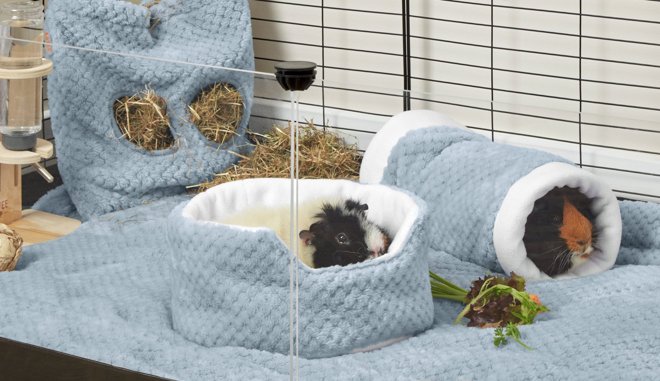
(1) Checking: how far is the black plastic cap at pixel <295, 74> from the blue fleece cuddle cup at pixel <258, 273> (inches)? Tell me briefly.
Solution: Looks like 9.6 in.
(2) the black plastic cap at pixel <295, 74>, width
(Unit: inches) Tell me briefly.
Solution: The black plastic cap at pixel <295, 74>: about 1.9 in.
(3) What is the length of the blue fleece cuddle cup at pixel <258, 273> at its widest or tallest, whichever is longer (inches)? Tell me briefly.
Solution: Best guess, 12.3 in.
